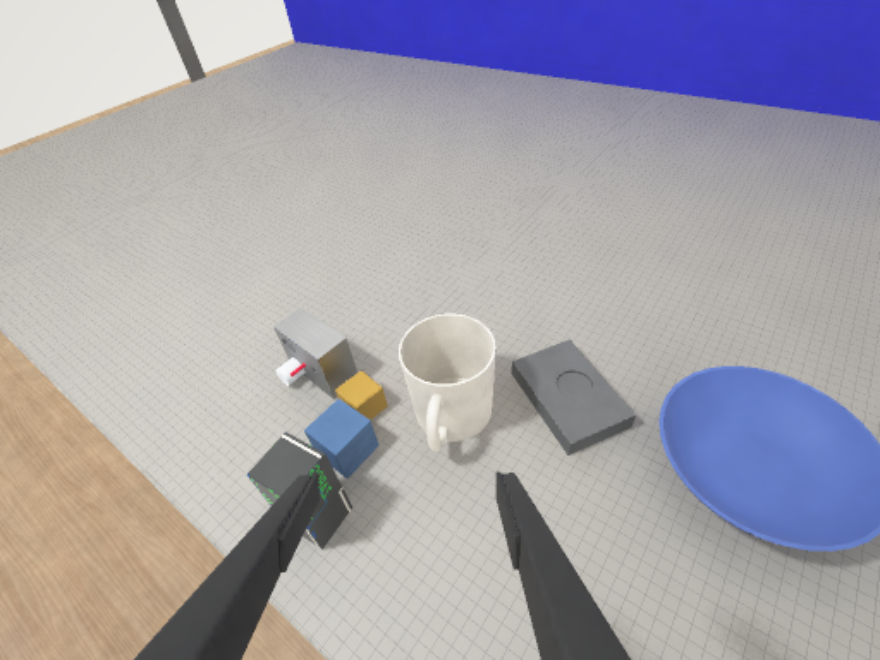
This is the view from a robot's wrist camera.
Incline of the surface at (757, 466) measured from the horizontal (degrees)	0
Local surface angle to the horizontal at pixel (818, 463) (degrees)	33
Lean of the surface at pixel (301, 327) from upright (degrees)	90
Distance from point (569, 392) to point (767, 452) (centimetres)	15.8
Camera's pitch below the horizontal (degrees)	45
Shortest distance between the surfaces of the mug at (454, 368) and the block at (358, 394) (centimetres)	2.5
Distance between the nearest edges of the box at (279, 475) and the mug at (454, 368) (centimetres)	7.1
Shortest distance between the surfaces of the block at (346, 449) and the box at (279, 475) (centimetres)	1.7
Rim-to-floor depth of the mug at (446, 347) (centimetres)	8.1
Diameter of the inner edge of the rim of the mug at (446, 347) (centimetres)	7.4
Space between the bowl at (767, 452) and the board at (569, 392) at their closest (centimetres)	2.2
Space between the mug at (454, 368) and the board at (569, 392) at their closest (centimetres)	3.1
